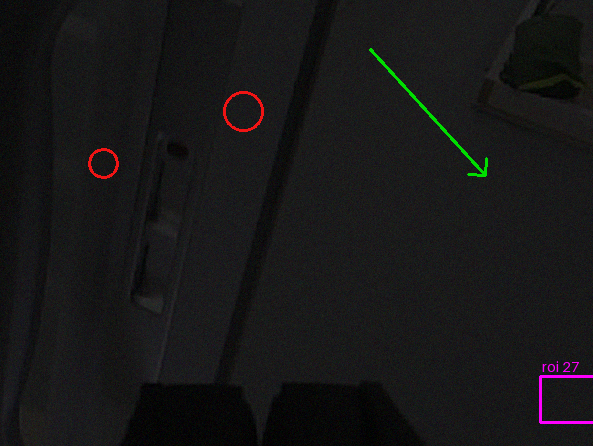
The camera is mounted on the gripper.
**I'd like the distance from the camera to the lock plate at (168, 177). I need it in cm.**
39cm.

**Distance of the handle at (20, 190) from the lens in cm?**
33cm.

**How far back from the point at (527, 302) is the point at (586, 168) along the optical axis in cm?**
54cm.

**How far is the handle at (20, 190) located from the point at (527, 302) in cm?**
177cm.

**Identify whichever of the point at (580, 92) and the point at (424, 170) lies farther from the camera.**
The point at (580, 92).

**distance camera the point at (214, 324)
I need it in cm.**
40cm.

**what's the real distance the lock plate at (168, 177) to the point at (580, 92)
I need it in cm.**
265cm.

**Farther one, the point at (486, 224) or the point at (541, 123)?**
The point at (541, 123).

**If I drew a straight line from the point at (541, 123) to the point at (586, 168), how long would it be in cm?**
19cm.

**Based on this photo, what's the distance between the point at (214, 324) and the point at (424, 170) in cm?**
197cm.

